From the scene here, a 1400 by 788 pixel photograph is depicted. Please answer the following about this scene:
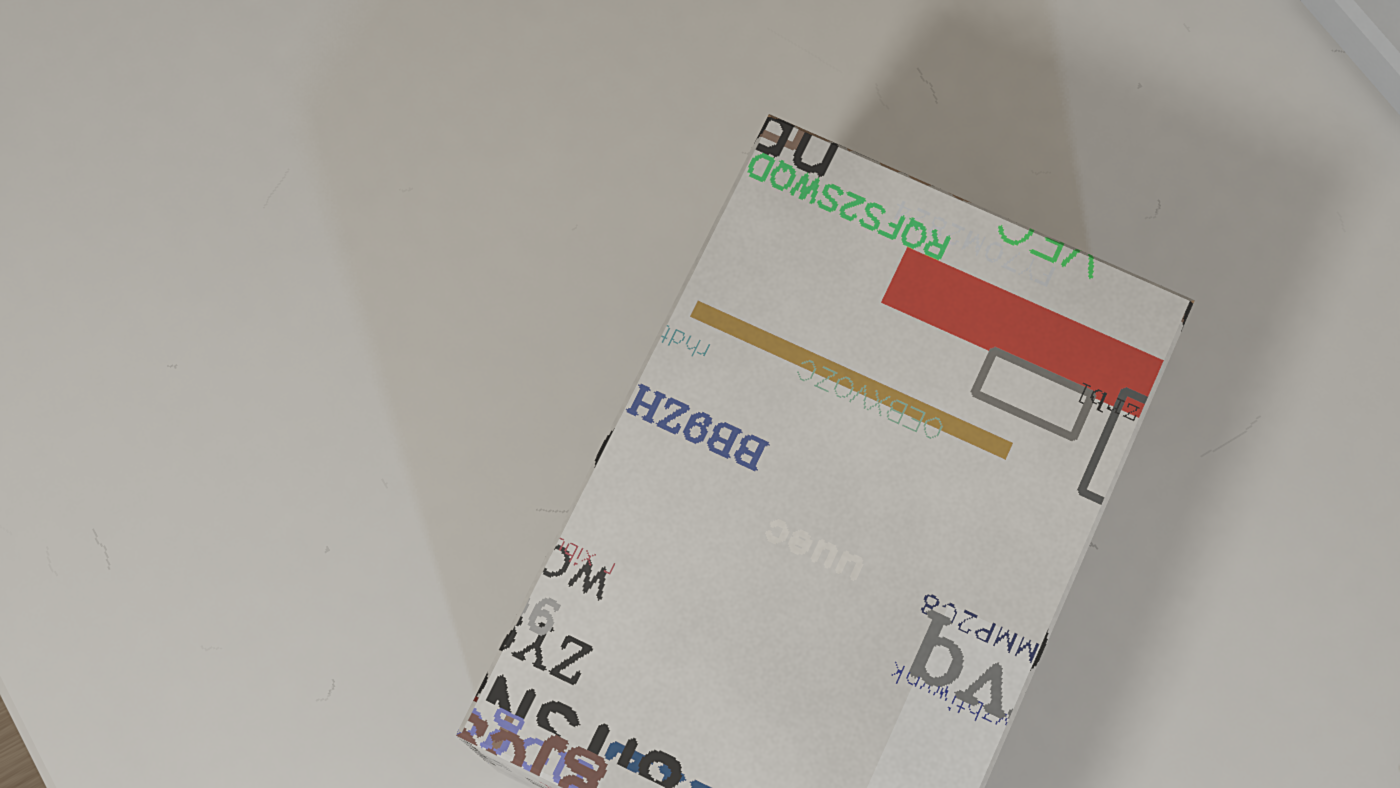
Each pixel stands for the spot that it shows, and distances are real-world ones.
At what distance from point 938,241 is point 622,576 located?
0.248ft

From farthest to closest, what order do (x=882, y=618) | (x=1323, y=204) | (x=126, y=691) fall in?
1. (x=1323, y=204)
2. (x=126, y=691)
3. (x=882, y=618)

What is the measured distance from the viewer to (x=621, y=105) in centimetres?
40.8

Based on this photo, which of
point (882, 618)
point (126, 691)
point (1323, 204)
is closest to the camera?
point (882, 618)

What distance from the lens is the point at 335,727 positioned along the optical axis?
374mm

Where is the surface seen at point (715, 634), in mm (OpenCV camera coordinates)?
(2, 37, 311)

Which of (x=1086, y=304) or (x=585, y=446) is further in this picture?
(x=585, y=446)

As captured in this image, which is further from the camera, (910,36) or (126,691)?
(910,36)

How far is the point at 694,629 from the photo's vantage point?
31.1cm

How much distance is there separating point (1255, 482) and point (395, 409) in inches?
6.58

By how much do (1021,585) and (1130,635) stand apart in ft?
0.243

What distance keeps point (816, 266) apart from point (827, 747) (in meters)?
0.078

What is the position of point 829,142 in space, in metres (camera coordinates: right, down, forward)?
(0.022, -0.042, 0.333)

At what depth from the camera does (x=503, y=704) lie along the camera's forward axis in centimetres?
30.8

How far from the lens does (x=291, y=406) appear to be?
39.1cm

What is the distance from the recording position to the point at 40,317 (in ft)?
1.299

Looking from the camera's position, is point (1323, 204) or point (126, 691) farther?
point (1323, 204)

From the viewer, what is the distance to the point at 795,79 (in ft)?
1.342

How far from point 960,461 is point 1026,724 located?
0.256 ft

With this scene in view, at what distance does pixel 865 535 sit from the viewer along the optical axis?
31.5 centimetres

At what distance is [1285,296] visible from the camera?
39.6 cm

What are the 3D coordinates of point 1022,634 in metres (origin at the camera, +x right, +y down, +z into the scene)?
(0.050, 0.037, 0.311)

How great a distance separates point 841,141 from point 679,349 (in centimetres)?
9.8
